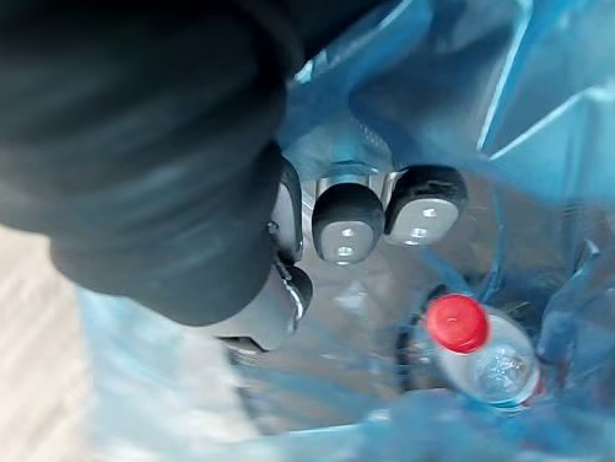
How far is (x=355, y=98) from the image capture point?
0.123 meters

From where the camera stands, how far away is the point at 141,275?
0.233 feet

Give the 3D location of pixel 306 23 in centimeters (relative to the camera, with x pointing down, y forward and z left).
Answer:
(-3.3, 6.0, 0.0)

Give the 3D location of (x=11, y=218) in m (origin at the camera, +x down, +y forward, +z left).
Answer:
(-0.002, 0.064, 0.050)

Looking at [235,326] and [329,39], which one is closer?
[329,39]

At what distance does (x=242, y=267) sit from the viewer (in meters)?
0.078

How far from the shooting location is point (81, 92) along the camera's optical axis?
40mm

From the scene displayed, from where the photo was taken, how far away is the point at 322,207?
0.331 ft

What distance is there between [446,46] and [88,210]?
0.371 feet

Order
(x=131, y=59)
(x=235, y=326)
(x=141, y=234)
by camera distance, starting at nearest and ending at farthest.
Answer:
(x=131, y=59), (x=141, y=234), (x=235, y=326)

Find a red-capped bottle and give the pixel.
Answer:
[483, 350]

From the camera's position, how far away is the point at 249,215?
7.0 cm

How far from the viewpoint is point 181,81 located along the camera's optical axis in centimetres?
4.3

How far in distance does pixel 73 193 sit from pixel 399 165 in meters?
0.092

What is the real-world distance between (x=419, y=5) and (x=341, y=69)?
29mm

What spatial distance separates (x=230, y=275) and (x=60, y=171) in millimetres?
35

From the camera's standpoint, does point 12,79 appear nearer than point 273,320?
Yes

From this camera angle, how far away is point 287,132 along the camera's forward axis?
0.395 ft
